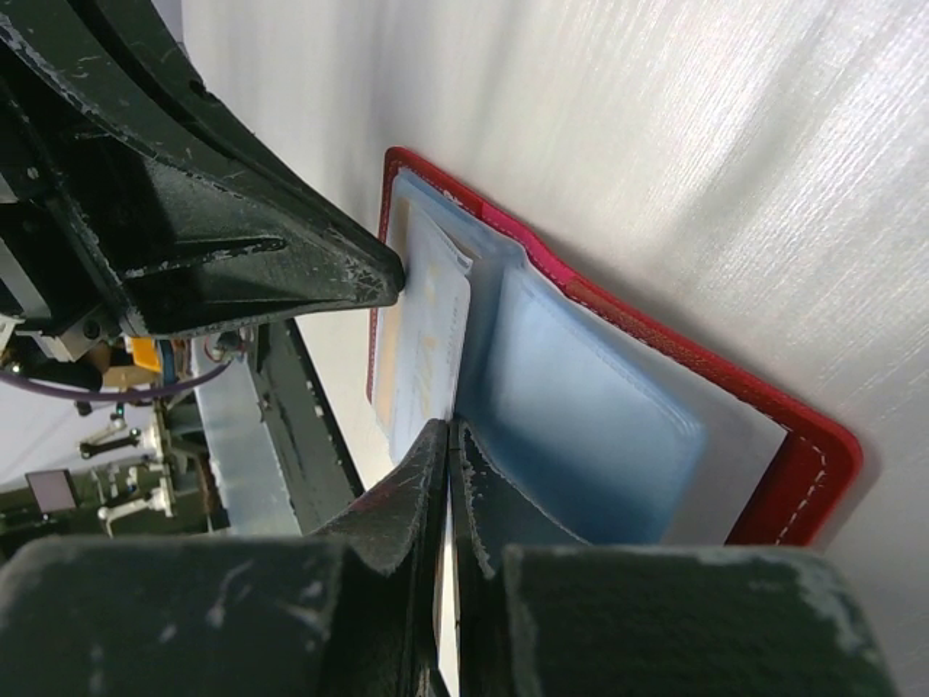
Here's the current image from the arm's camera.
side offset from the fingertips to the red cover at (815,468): Right by 5.6 cm.
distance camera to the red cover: 8.4 cm.
